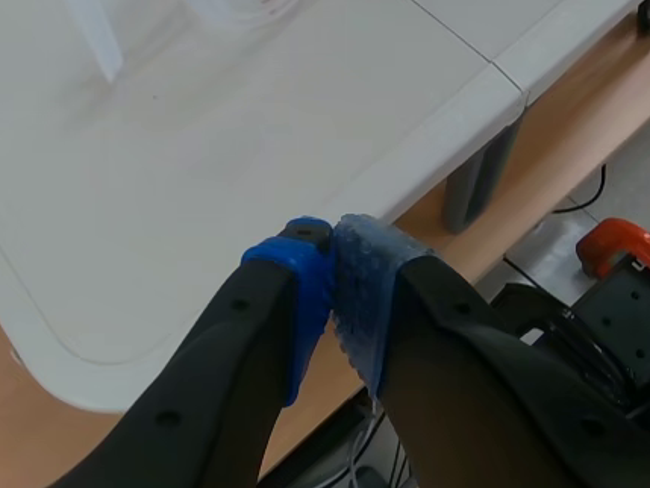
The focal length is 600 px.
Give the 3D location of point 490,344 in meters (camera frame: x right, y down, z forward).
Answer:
(0.023, 0.014, 0.084)

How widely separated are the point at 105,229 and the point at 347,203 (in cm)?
12.7

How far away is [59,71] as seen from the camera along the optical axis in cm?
33.6

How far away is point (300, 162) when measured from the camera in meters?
0.302

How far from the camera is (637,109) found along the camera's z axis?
517 millimetres

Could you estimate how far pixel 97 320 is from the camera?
290 mm

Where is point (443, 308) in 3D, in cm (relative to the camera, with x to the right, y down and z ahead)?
(1.8, 1.0, 9.6)

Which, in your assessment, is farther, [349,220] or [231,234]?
[231,234]

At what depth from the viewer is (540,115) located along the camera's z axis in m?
0.518

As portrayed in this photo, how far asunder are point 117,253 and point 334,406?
250 millimetres

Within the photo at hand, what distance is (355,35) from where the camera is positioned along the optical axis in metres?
0.317

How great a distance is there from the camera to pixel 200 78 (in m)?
0.323

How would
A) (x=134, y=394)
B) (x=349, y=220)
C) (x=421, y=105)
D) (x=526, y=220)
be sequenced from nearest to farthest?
(x=349, y=220), (x=134, y=394), (x=421, y=105), (x=526, y=220)

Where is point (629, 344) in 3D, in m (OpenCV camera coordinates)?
(0.218, 0.072, 0.445)

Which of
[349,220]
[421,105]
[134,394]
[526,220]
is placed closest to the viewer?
[349,220]

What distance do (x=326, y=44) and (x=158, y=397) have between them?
27.7 cm

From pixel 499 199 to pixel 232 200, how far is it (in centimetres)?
27.9

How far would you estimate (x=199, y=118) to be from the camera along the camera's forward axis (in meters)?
0.316

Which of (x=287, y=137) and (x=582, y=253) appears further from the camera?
(x=582, y=253)

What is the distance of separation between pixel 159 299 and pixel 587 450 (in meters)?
0.250

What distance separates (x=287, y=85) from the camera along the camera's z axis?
315 millimetres

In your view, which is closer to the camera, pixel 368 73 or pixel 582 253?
pixel 368 73

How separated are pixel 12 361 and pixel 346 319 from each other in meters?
0.482
